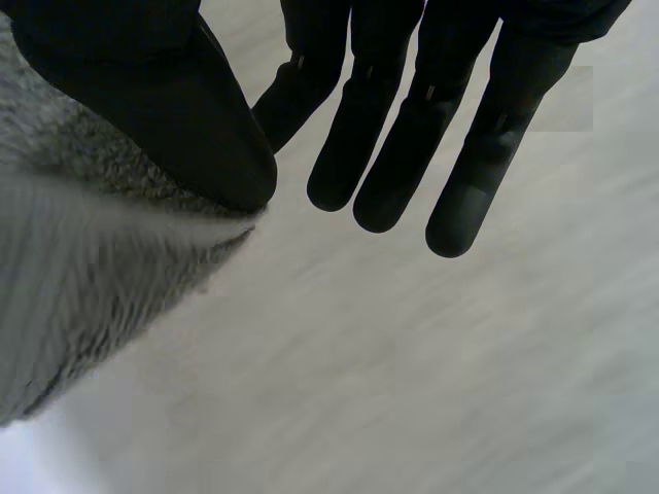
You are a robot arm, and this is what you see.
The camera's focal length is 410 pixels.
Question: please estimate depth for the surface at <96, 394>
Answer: 50.9 cm or so.

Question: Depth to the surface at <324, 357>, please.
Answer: The camera is 52.7 cm from the surface at <324, 357>.

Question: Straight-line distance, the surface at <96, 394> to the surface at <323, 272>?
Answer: ~32.7 cm

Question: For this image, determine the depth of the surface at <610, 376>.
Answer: The depth is 54.7 cm.

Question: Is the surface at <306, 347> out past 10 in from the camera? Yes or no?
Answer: yes

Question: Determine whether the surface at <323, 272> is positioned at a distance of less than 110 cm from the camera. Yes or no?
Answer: yes

